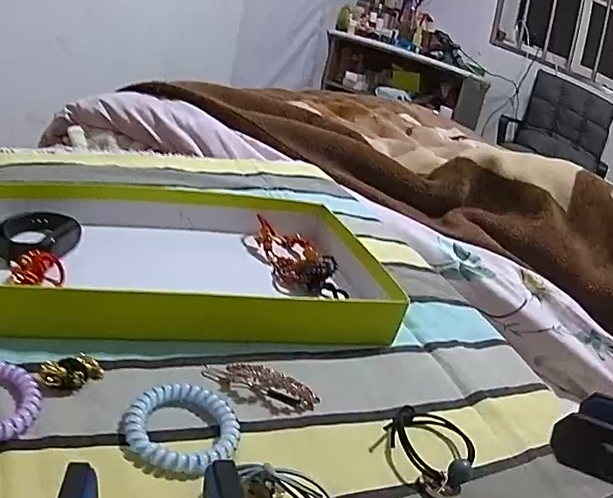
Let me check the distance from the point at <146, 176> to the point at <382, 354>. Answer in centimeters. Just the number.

29.8

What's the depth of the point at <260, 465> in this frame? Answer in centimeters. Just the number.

20.7

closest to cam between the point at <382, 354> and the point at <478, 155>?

point at <382, 354>

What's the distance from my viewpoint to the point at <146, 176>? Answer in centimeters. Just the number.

50.6

